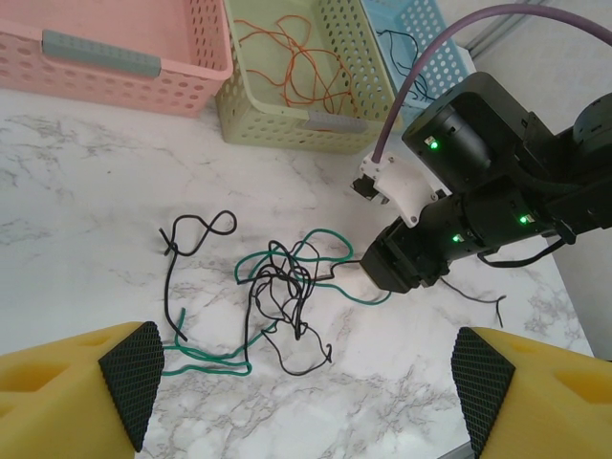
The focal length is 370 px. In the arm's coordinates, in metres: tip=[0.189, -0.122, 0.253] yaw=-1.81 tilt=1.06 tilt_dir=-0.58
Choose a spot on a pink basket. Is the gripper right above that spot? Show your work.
Pink basket: at (182, 35)
Where the gripper would land: (142, 384)
Offset right in the picture: about -0.033 m, ignoring height (the point only appears right of the landing spot because of the viewpoint)
Offset up in the picture: about 0.367 m
Picture right, in the arm's axes = (cos(yaw), sin(yaw)) = (cos(-1.81), sin(-1.81)) = (-0.237, -0.972)
Picture up, in the arm's axes = (-sin(yaw), cos(yaw)) = (0.972, -0.237)
Move = offset right * picture right + offset up * picture up = -0.033 * (-0.237, -0.972) + 0.367 * (0.972, -0.237) = (0.365, -0.055) m
Goal = tip + move = (0.189, -0.122) + (0.365, -0.055) = (0.554, -0.177) m
Distance to move = sqrt(0.365^2 + (-0.055)^2) = 0.369 m
Lined up (within 0.02 m)? 0.369 >= 0.02, so no
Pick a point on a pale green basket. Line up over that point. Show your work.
Pale green basket: at (255, 117)
Where the gripper would land: (142, 384)
Offset right in the picture: about 0.046 m
Offset up in the picture: about 0.239 m
Picture right, in the arm's axes = (cos(yaw), sin(yaw)) = (cos(-1.81), sin(-1.81)) = (-0.237, -0.972)
Picture up, in the arm's axes = (-sin(yaw), cos(yaw)) = (0.972, -0.237)
Move = offset right * picture right + offset up * picture up = 0.046 * (-0.237, -0.972) + 0.239 * (0.972, -0.237) = (0.221, -0.101) m
Goal = tip + move = (0.189, -0.122) + (0.221, -0.101) = (0.410, -0.223) m
Distance to move = sqrt(0.221^2 + (-0.101)^2) = 0.243 m
Lined up before the move (within 0.02 m)? 0.243 >= 0.02, so no
